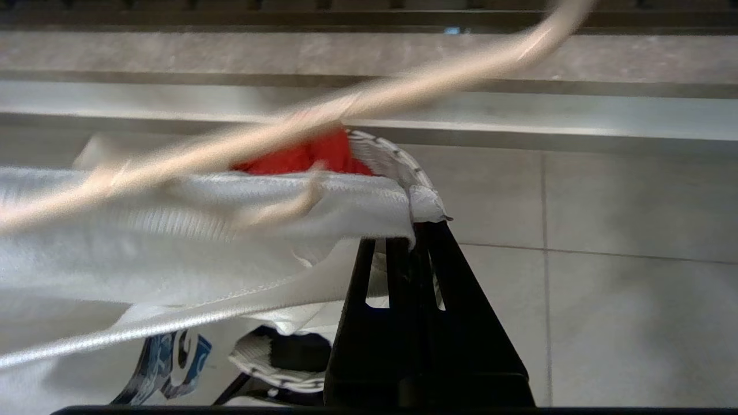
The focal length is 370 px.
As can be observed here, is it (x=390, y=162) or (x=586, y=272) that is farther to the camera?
(x=586, y=272)

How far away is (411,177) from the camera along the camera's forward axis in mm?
542

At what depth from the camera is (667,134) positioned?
2.488 ft

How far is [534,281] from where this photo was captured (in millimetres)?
785

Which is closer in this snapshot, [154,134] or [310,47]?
[310,47]

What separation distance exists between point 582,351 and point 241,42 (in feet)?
2.946

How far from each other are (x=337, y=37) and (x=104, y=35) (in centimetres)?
48.5

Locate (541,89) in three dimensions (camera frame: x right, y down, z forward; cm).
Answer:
(29.4, -20.6, 63.6)

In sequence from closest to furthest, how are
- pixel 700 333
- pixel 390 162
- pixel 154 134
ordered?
pixel 390 162, pixel 700 333, pixel 154 134

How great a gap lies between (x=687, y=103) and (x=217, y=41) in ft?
2.919

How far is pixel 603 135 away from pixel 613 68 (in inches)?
8.77

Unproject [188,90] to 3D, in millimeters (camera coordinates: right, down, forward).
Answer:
(-383, -251, 784)

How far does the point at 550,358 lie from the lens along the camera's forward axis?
2.417ft

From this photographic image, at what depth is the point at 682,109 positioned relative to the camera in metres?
0.687

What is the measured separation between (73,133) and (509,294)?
1208 millimetres

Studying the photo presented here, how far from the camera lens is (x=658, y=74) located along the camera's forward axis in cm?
59.5

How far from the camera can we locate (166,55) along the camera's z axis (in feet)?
2.372

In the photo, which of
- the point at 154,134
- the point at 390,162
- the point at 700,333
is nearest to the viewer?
the point at 390,162

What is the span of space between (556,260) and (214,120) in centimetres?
85.2

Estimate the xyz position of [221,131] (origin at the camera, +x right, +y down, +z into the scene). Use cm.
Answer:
(-37.2, -19.6, 93.0)

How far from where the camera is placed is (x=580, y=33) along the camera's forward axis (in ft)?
2.038

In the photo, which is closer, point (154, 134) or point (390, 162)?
point (390, 162)

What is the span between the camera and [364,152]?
1.904 feet
